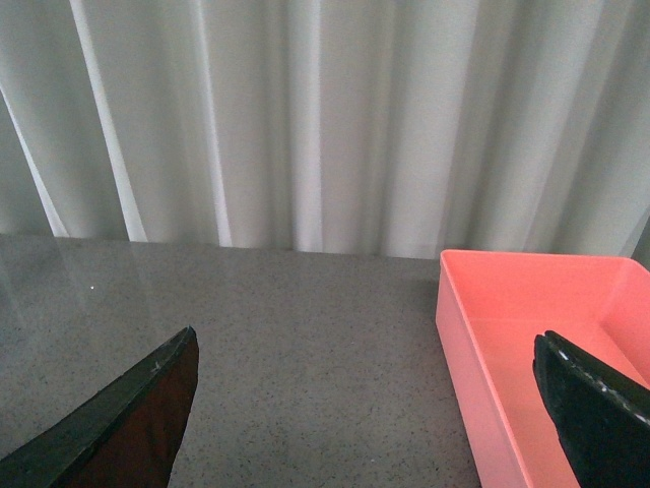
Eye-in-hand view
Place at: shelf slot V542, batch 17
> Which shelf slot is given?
The shelf slot is V542.
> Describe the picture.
A gripper's two dark fingers reach over a speckled grey surface with an empty salmon-pink bin on the right and a pale curtain behind.
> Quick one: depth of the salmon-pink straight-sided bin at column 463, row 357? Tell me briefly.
Estimated at 40.4 centimeters.
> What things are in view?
Bin, curtain, speckled tabletop, gripper fingers
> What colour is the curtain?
The curtain is a pale greyish white.
